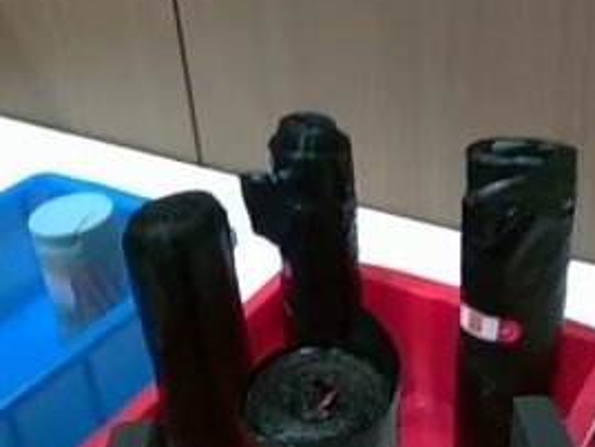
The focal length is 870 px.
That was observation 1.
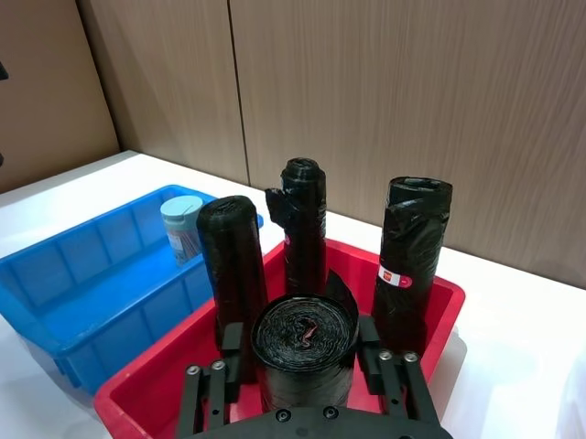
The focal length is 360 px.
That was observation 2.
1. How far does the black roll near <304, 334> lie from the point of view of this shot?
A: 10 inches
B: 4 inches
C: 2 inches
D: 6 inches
D
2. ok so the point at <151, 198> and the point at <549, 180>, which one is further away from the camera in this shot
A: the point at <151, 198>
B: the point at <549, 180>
A
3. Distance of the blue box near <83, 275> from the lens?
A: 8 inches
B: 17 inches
B
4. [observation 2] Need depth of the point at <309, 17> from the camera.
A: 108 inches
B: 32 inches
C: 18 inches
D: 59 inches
C
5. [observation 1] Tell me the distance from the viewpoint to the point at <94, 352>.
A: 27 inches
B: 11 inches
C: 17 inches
C
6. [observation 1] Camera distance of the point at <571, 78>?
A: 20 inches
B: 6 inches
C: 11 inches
A
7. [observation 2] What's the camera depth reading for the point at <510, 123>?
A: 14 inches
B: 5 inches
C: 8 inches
A
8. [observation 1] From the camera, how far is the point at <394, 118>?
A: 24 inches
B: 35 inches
A
